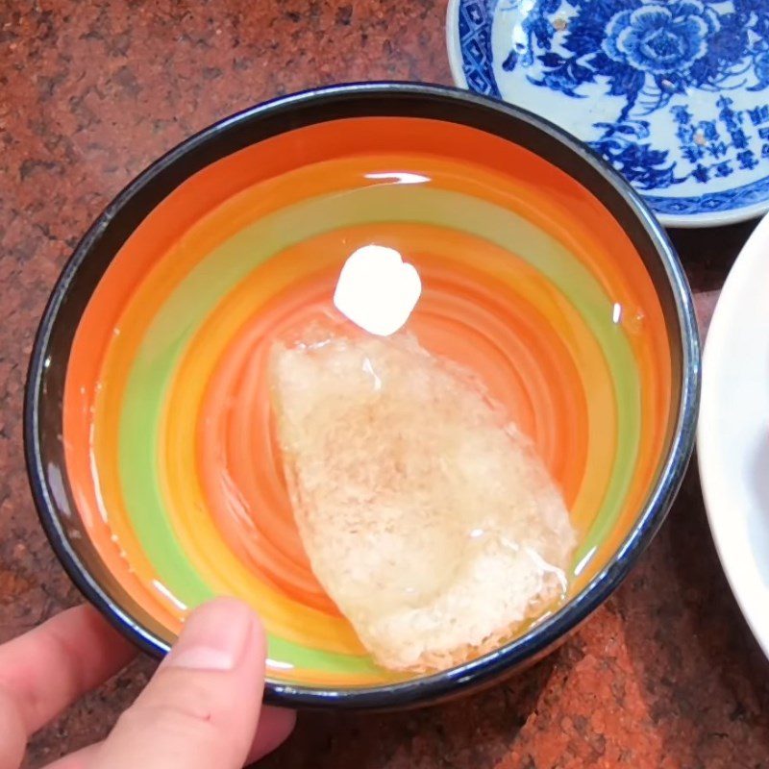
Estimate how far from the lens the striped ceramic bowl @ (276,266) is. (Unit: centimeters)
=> 29.3
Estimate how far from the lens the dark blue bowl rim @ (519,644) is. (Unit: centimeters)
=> 22.4
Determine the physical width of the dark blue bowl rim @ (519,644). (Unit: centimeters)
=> 10.5
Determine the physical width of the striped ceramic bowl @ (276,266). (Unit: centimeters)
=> 11.2
